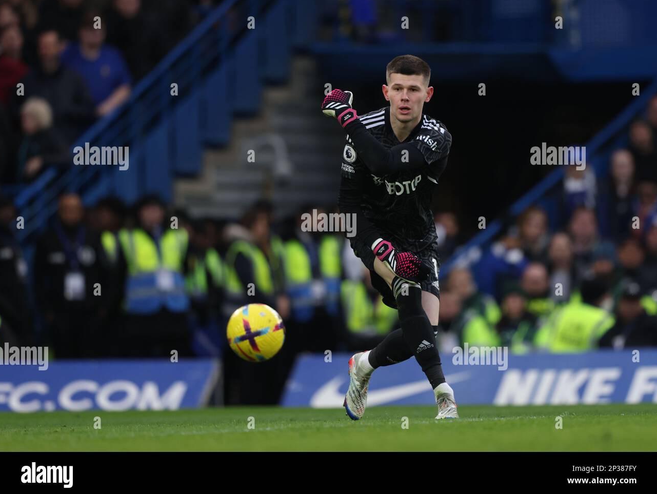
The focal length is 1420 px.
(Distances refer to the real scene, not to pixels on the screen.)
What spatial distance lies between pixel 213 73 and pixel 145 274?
4503mm

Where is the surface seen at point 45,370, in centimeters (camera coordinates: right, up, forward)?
(-295, -128, 1477)

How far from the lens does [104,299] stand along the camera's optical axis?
1559cm

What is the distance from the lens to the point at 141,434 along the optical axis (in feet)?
31.4

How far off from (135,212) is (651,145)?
21.4ft

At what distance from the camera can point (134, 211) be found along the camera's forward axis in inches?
623

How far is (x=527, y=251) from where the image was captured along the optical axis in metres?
16.9

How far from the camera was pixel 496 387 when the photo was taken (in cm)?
1466

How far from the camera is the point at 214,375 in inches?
590

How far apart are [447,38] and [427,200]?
11.0 m

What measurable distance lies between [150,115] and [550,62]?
5.43 m

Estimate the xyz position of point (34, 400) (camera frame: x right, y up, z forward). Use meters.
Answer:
(-3.05, -1.59, 14.74)

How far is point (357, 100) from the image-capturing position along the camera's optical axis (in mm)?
20204

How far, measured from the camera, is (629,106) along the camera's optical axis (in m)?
19.8

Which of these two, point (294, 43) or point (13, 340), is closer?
point (13, 340)

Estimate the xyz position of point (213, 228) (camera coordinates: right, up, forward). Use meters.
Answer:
(-1.38, 0.22, 16.95)

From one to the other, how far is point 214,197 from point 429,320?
9.54m

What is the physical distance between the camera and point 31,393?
1476 cm

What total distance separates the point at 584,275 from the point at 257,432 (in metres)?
7.65
